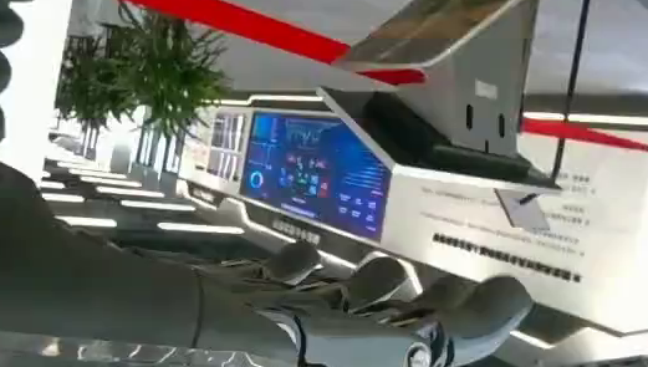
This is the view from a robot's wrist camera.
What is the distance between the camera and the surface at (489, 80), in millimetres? Estimated at 1056 mm.
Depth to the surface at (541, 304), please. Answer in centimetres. Looks like 496.3 cm.
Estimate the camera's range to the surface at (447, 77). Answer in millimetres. Maybe 1014 mm.
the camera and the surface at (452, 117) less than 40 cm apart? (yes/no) no
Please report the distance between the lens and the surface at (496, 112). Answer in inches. Close to 42.1 in.
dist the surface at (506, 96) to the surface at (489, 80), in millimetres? It's about 61 mm.
